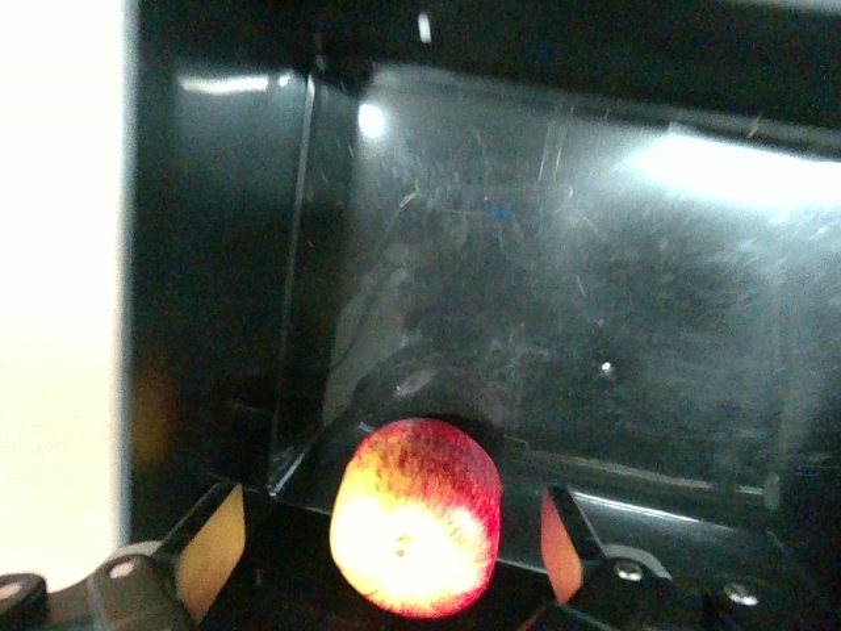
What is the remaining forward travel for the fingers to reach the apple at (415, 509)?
2.3 centimetres
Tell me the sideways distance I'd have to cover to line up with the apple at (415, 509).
right 0.7 centimetres
